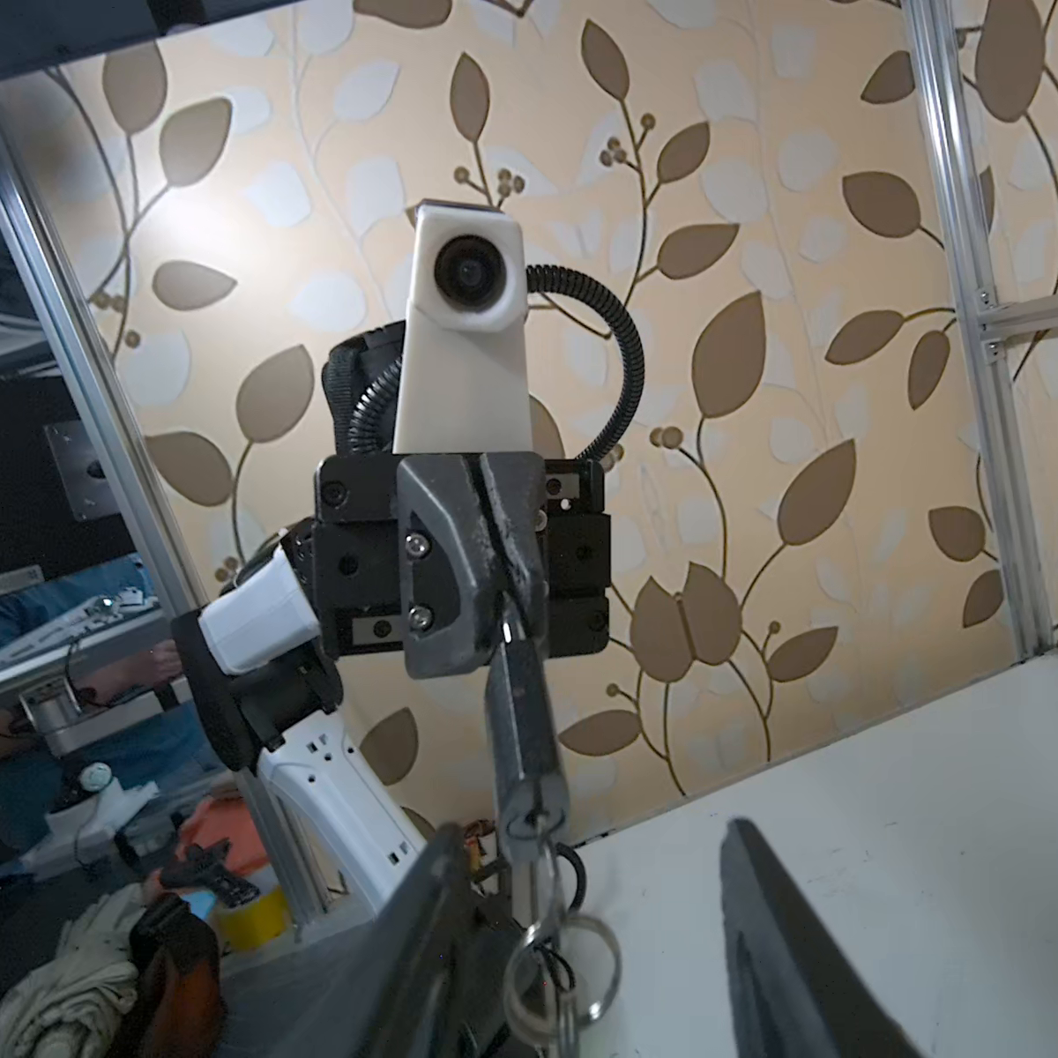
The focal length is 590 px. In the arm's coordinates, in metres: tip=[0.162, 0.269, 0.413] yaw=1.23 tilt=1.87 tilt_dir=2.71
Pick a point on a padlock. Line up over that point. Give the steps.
Padlock: pixel (520, 715)
Spot straight below the gripper: below the picture
Gap right in the picture ≈ -0.008 m
Gap up in the picture ≈ 0.014 m
Picture right, in the arm's axes = (cos(yaw), sin(yaw)) = (cos(1.23), sin(1.23)) = (0.334, 0.942)
Picture up, in the arm's axes = (-sin(yaw), cos(yaw)) = (-0.942, 0.334)
Move = gap right * picture right + gap up * picture up = -0.008 * (0.334, 0.942) + 0.014 * (-0.942, 0.334) = (-0.016, -0.003) m
Goal = tip + move = (0.162, 0.269) + (-0.016, -0.003) = (0.146, 0.266) m
Length of the move = sqrt((-0.016)^2 + (-0.003)^2) = 0.016 m
Lined up before the move (within 0.02 m)? 0.016 < 0.02, so yes
